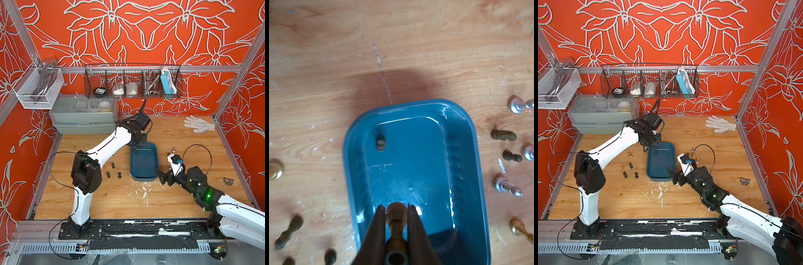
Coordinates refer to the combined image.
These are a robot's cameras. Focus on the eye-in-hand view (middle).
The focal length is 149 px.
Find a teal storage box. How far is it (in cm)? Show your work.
Pixel: (348, 160)
Edges: (348, 195), (482, 179)
Size in the image = √((482 - 348)² + (195 - 179)²) = 135 px
Physical size ≈ 16.6 cm
Depth = focal length × physical size / size in the image = 149 × 16.6 / 135 = 18.3 cm
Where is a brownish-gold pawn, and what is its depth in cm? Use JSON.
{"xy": [396, 217], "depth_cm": 9.0}
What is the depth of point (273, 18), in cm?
21.3
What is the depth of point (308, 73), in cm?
22.2
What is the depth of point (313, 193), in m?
0.23
